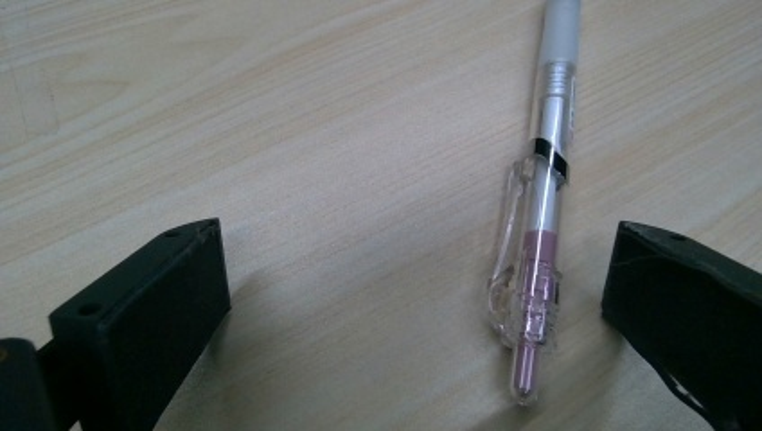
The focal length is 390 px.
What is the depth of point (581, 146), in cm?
12.0
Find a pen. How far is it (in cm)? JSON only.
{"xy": [538, 243], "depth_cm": 10.2}
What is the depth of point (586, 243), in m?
0.108
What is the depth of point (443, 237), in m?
0.108
